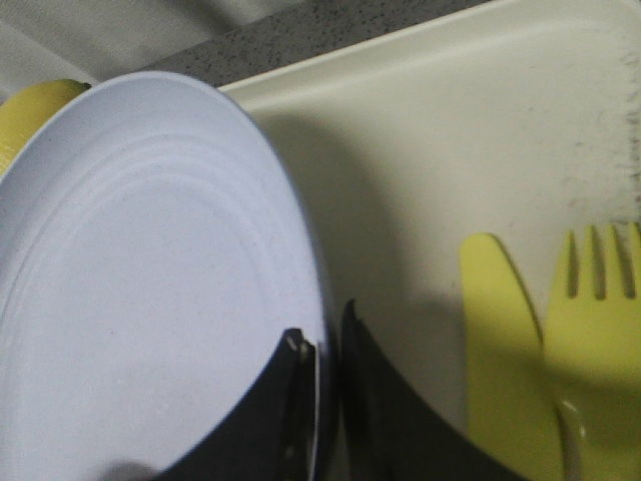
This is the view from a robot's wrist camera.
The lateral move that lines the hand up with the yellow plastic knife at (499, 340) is 45 millimetres right.
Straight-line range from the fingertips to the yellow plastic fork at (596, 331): 63 millimetres.
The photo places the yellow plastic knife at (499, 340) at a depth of 131 millimetres.
